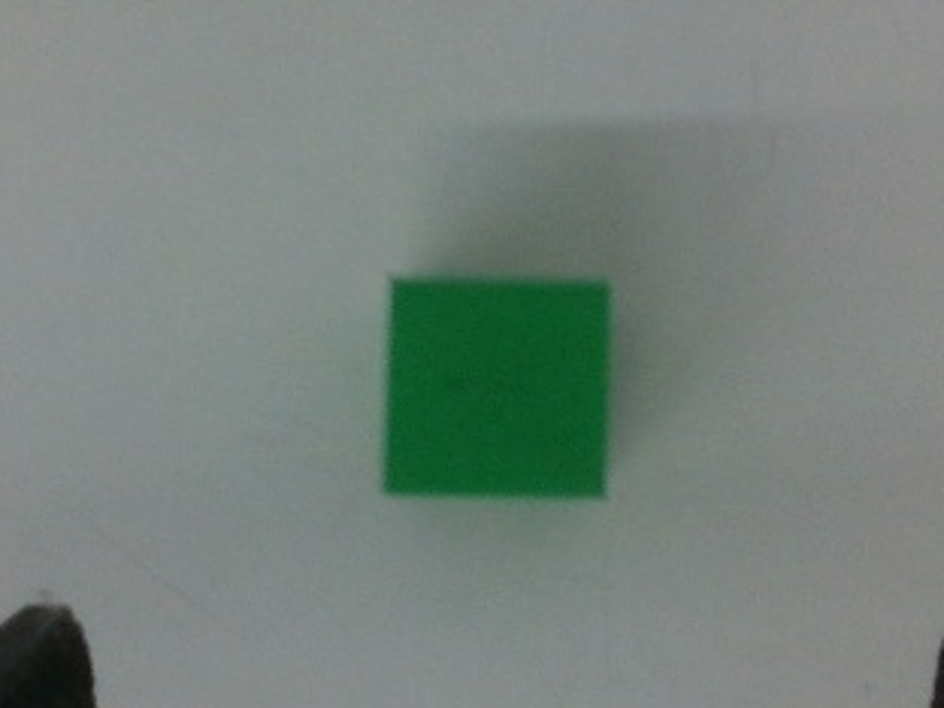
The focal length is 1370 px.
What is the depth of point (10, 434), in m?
0.353
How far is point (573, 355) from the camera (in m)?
0.303
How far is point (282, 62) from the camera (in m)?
0.359
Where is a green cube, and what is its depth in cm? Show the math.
Position in the image: (497, 370)
Endpoints: (390, 385), (607, 390)
Apparent size = sqrt((607 - 390)**2 + (390 - 385)**2) = 217 px
Actual size ~ 4.8 cm
Depth = focal length * actual size / apparent size = 1370 * 4.8 / 217 = 30.3 cm
